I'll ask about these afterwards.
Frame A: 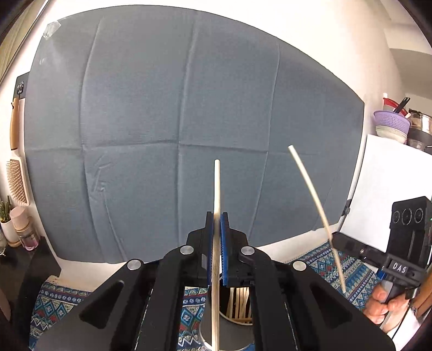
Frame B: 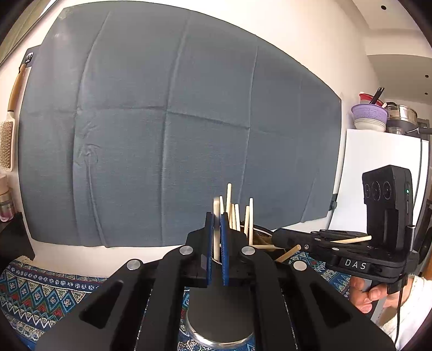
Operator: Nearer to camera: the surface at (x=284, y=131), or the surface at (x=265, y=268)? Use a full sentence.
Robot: Of the surface at (x=265, y=268) and the surface at (x=284, y=131), the one nearer the lens is the surface at (x=265, y=268).
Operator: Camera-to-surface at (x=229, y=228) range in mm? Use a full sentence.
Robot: The surface at (x=229, y=228) has a depth from the camera of 99 millimeters.
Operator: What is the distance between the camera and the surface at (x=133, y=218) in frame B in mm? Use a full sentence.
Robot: Looking through the camera, the surface at (x=133, y=218) in frame B is about 331 millimeters away.
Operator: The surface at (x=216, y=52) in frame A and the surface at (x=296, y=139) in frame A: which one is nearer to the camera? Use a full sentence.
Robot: Of the two, the surface at (x=216, y=52) in frame A and the surface at (x=296, y=139) in frame A, the one nearest the camera is the surface at (x=216, y=52) in frame A.
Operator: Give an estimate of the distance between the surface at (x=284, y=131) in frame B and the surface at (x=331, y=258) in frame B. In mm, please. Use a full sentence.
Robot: A straight line from the surface at (x=284, y=131) in frame B to the surface at (x=331, y=258) in frame B would be 428 millimeters long.
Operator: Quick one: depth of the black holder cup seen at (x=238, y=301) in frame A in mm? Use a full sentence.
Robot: Looking through the camera, the black holder cup seen at (x=238, y=301) in frame A is about 213 millimeters away.
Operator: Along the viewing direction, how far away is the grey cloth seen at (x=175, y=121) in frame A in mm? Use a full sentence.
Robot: The grey cloth seen at (x=175, y=121) in frame A is at a depth of 295 millimeters.
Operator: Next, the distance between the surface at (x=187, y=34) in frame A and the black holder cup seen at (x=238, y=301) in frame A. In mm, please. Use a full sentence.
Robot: The real-world distance between the surface at (x=187, y=34) in frame A and the black holder cup seen at (x=238, y=301) in frame A is approximately 492 millimeters.
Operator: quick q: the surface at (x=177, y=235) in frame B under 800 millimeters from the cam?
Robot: Yes
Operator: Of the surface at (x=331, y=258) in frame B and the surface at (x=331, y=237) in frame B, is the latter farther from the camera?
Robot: Yes
